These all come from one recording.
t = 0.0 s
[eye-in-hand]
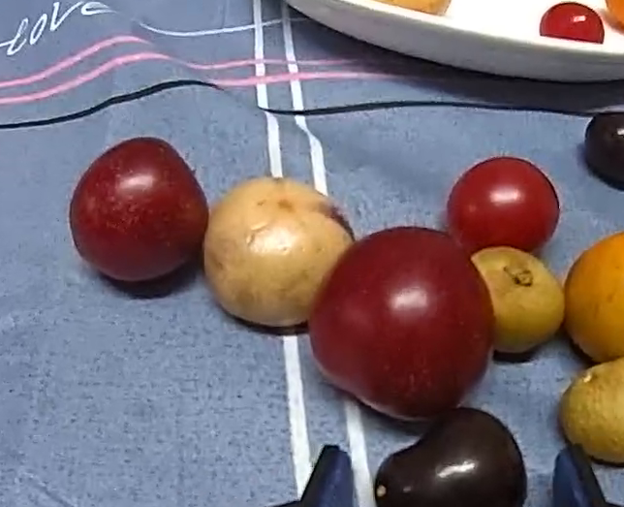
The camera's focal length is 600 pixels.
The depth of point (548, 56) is 196mm.
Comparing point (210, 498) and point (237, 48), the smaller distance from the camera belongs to point (210, 498).
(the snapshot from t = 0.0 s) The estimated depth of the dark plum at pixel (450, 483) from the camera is 104mm.
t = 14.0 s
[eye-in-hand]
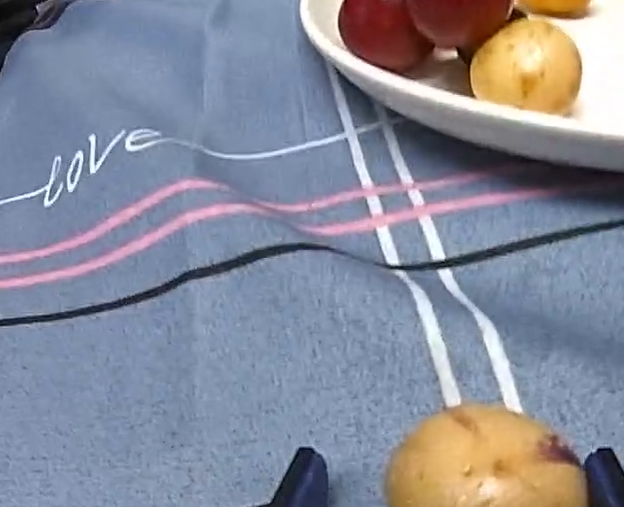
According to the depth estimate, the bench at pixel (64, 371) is 169mm from the camera.
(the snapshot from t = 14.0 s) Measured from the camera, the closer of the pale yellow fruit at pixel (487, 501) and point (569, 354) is the pale yellow fruit at pixel (487, 501).
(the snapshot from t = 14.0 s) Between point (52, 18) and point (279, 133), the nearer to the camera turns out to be point (279, 133).
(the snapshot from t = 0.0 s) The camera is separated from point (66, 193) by 191mm.
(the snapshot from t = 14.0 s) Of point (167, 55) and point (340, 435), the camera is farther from point (167, 55).
